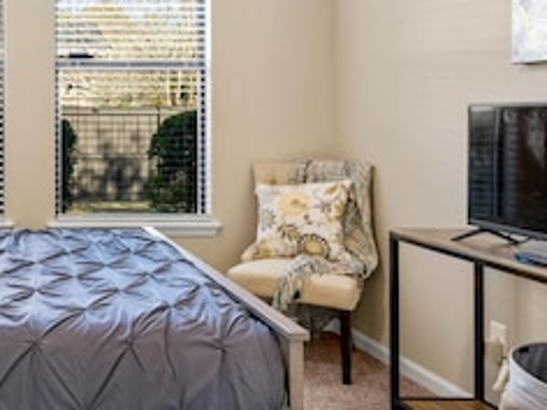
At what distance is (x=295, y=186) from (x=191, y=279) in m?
1.52

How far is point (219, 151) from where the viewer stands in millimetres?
3926

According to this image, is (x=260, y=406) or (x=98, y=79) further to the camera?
(x=98, y=79)

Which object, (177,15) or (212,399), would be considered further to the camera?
(177,15)

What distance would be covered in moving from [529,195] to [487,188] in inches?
7.6

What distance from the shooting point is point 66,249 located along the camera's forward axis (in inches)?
111

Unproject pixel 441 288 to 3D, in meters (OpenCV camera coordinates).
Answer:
(0.72, 0.36, 3.36)

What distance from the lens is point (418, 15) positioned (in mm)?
3355

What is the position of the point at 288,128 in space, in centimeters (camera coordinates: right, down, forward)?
(6, -48, 405)

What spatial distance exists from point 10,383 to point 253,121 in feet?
8.29

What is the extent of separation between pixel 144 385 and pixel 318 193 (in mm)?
2050

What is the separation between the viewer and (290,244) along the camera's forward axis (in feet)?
12.1

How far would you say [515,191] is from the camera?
2.56 m

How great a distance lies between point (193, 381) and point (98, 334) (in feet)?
0.96

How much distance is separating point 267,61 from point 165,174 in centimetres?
93

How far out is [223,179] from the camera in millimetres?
3958

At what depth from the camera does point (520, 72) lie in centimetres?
283

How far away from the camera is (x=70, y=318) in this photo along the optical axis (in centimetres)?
188

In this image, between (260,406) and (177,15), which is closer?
(260,406)

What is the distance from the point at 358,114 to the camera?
3.90m

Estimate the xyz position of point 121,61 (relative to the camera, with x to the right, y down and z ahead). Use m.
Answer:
(-0.92, -0.87, 3.74)
